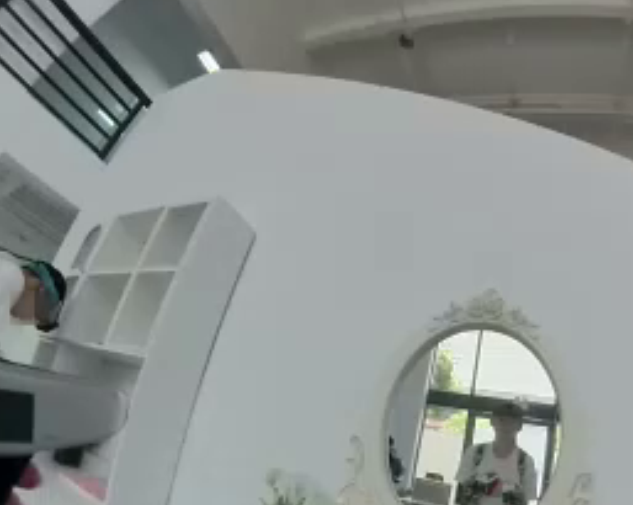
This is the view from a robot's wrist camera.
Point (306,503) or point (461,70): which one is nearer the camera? The nearer to the camera, of point (306,503) and point (461,70), is point (306,503).
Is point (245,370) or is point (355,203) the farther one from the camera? Given point (245,370) and point (355,203), the farther one from the lens is point (355,203).
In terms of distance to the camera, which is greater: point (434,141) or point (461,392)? Between point (434,141) and point (461,392), the more distant from the lens is point (434,141).
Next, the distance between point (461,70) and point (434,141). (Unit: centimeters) The 3D distance between point (461,70) and point (434,141) comes to 385 cm.
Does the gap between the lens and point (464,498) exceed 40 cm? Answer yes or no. Yes.
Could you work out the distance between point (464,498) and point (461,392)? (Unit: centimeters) Measured in 3D, the distance from point (464,498) to point (461,392) is 28 cm.
